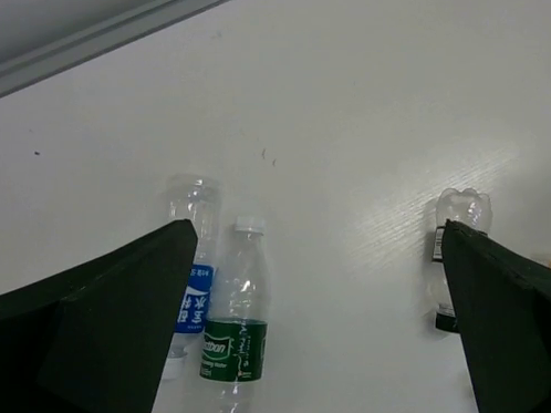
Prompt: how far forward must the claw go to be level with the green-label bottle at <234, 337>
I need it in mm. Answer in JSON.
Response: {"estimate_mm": 73}

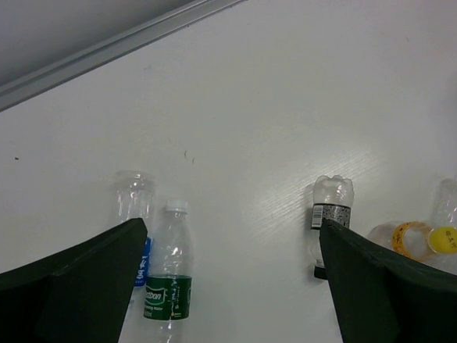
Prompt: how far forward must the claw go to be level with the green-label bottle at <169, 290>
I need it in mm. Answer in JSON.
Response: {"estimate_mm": 79}

